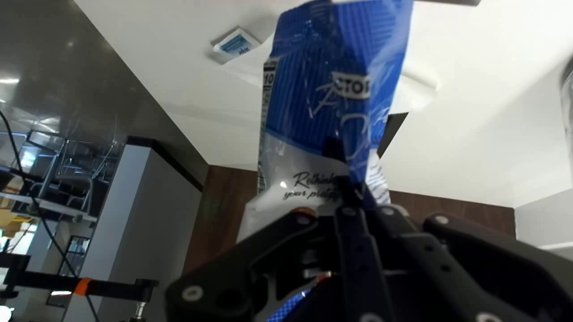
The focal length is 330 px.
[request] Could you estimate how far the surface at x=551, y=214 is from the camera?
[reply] Around 26.7 inches
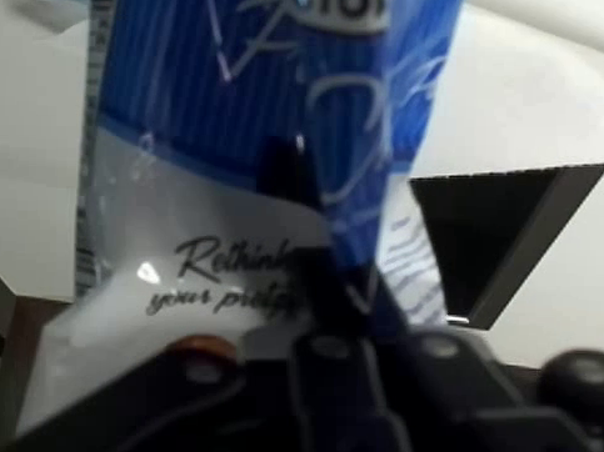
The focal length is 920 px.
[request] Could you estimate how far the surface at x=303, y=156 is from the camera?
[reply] Around 5.8 inches
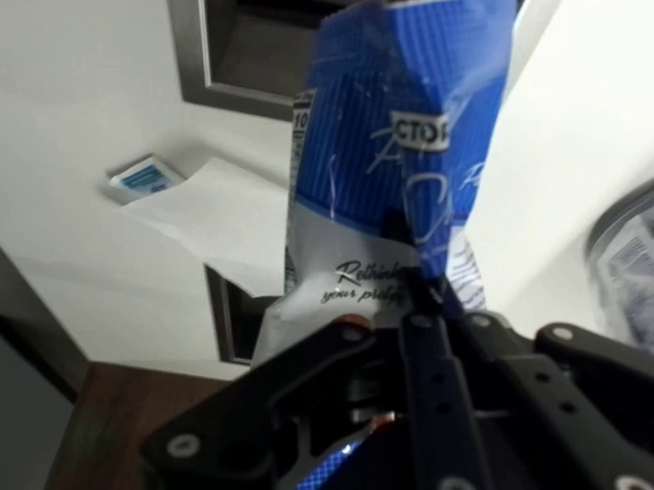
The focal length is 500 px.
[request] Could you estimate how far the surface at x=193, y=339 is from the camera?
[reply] Around 25.9 inches
